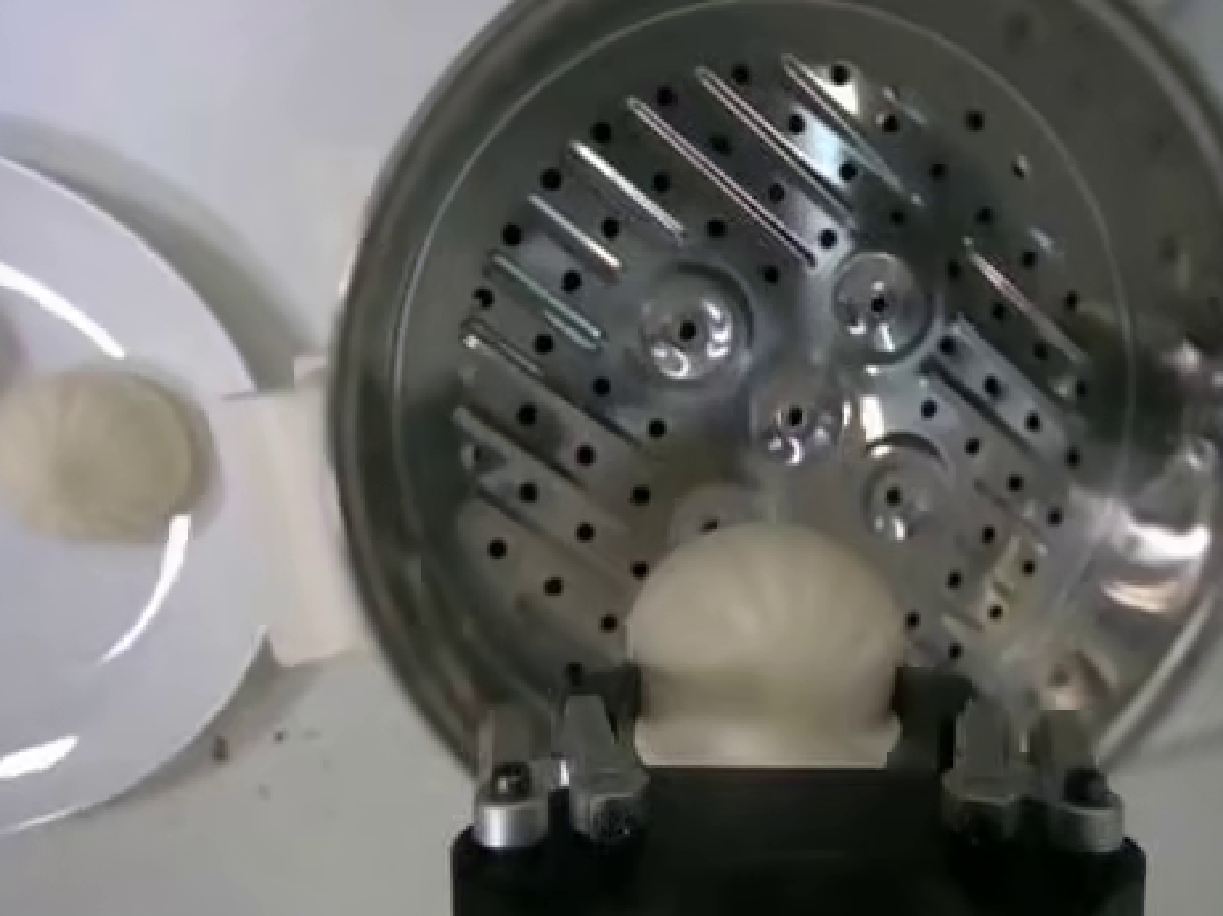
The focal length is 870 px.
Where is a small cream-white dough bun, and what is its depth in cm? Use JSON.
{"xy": [91, 454], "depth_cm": 39.5}
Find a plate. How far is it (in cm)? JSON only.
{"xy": [62, 655], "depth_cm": 41.3}
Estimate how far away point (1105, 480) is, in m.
0.339
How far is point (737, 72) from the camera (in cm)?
28.8
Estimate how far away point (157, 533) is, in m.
0.409
